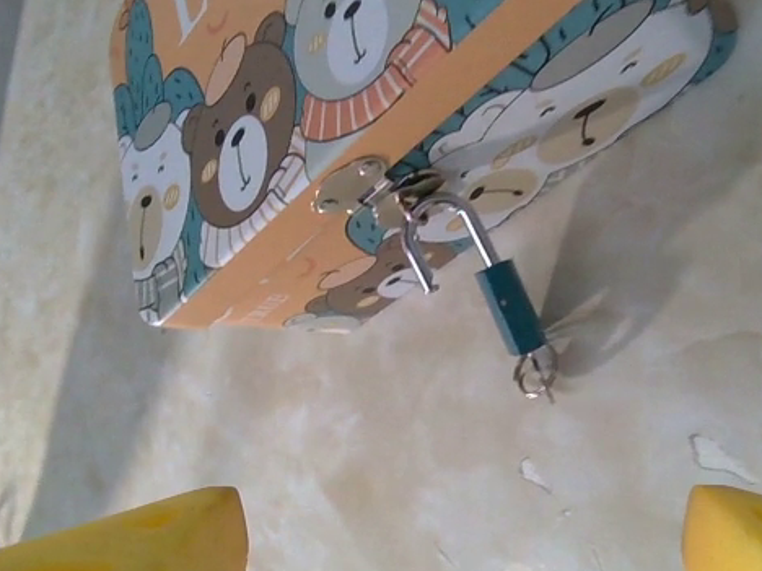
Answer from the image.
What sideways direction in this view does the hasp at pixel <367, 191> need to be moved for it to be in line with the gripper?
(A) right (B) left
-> A
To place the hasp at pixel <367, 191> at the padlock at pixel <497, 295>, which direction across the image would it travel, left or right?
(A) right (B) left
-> A
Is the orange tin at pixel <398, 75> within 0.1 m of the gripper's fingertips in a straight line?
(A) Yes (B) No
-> A
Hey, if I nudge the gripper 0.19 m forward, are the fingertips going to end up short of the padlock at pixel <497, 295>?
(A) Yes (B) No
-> B
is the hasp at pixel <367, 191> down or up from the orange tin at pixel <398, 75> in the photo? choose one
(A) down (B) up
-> A
